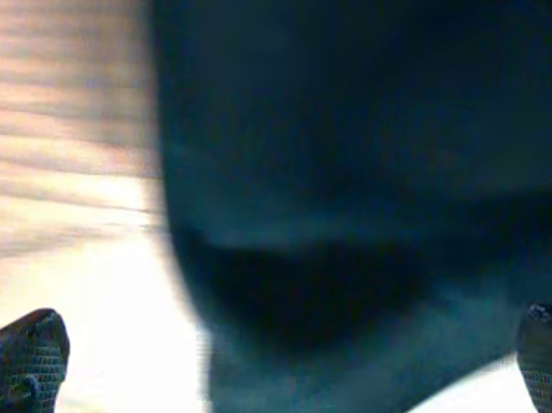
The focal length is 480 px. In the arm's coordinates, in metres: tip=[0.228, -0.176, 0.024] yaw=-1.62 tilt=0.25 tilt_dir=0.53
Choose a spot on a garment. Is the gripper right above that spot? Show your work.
Garment: at (458, 88)
Where the gripper would land: (308, 258)
Gap right in the picture ≈ 0.035 m
Gap up in the picture ≈ 0.047 m
Picture right, in the arm's axes = (cos(yaw), sin(yaw)) = (cos(-1.62), sin(-1.62)) = (-0.049, -0.999)
Picture up, in the arm's axes = (-sin(yaw), cos(yaw)) = (0.999, -0.049)
Move = gap right · picture right + gap up · picture up = 0.035 · (-0.049, -0.999) + 0.047 · (0.999, -0.049) = (0.045, -0.037) m
Target = tip + move = (0.228, -0.176) + (0.045, -0.037) = (0.273, -0.213) m
Length of the move = √(0.045² + (-0.037)²) = 0.058 m
Lined up (within 0.02 m)? 0.058 ≥ 0.02, so no
